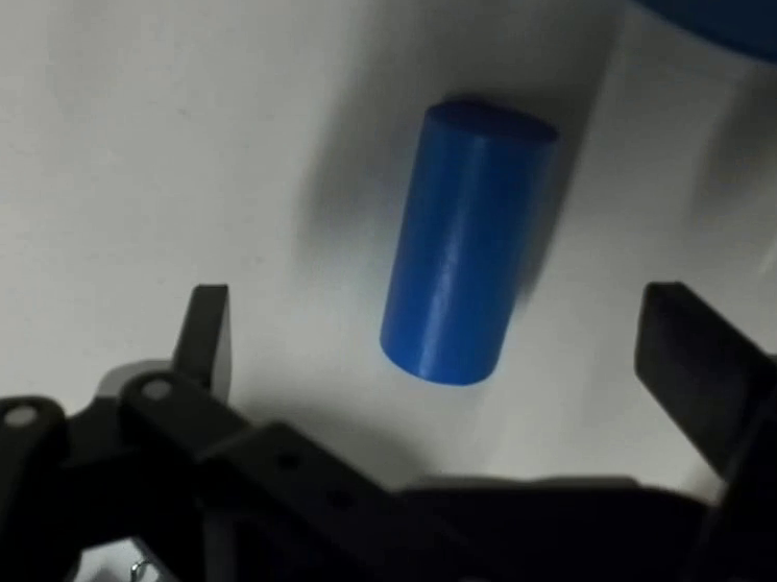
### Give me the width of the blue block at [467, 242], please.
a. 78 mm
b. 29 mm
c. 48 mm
b

